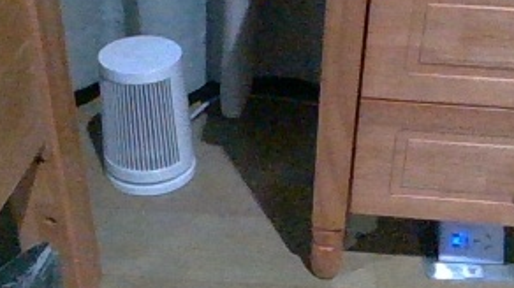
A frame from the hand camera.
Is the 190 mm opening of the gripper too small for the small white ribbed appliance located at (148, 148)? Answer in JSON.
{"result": false}
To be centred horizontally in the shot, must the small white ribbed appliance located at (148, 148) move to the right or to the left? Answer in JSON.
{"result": "right"}
